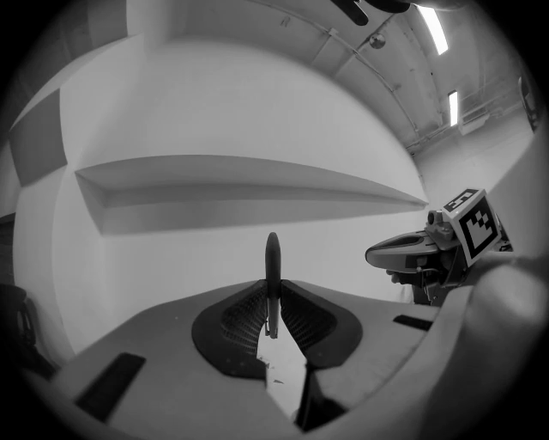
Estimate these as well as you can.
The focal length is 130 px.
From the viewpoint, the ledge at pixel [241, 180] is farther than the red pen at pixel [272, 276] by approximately 31 cm.
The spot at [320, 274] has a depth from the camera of 50 cm.
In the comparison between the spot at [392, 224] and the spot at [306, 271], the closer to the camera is the spot at [306, 271].
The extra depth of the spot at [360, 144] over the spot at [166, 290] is 30 cm.
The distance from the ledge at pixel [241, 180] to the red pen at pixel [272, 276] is 37 cm.
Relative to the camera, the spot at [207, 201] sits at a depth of 39 cm.
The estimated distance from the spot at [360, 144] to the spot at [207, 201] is 80 cm.
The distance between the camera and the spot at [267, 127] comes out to 34 cm.
